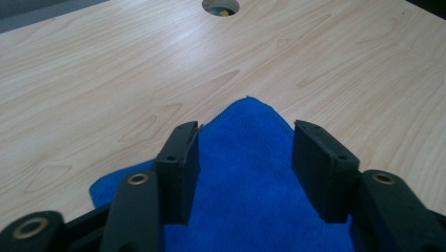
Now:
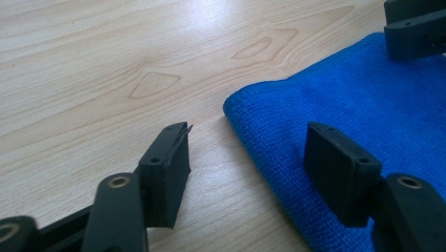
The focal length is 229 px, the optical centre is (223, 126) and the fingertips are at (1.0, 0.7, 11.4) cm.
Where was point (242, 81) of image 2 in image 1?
[123, 162]
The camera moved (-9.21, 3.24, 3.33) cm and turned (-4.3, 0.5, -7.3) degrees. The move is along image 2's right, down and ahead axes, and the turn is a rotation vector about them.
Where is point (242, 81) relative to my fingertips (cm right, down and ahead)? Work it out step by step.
Same point in image 1: (123, 162)
Lens distortion: small
Corrected for the turn = (123, 162) rotated by (4.3, -0.5, 7.3) degrees = (119, 132)
Parallax in x = 119 − 242 = -123 px
Pixels from centre = 119 − 223 = -104 px
Depth = (focal length × move right − pixels from centre × move ahead) ÷ parallax = (229 × (-9.21) − (-104) × 3.33) ÷ (-123) = (-2109.09 − (-346.32)) ÷ (-123) = -1762.77 ÷ (-123) = 14.3 cm
Right of the camera = (x − centre x) × depth ÷ focal length = (242 − 223) × 14.3 ÷ 229 = 1.2 cm
Down from the camera = (y − centre y) × depth ÷ focal length = (81 − 126) × 14.3 ÷ 229 = -2.8 cm
From the fingertips = (right, down, depth) − fingertips = (1.2, -2.8, 14.3) − (1.0, 0.7, 11.4) = (0.2, -3.5, 2.9) cm
If I closed now, would that point be between the fingertips? no
